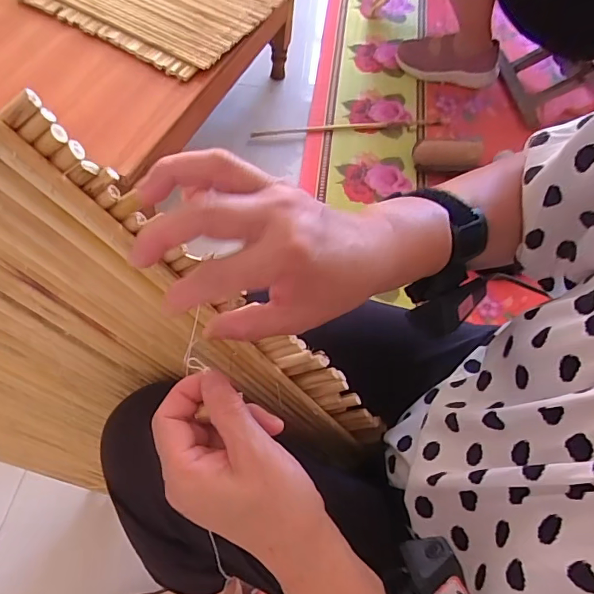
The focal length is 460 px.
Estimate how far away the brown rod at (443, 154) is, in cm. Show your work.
Edges: (412, 155), (483, 155)
Physical size ~ 16.0 cm
Size in the image = 483 - 412 = 71 px
Depth = focal length * physical size / size in the image = 460 * 16.0 / 71 = 103.7 cm
